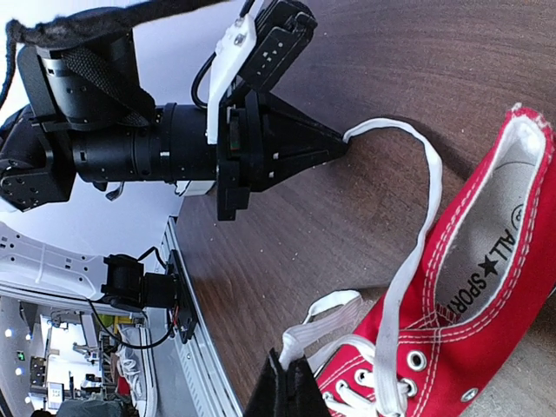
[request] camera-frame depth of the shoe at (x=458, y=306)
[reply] Approximately 12.1 cm.
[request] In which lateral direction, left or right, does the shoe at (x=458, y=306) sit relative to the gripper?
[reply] Right, as far as I can tell.
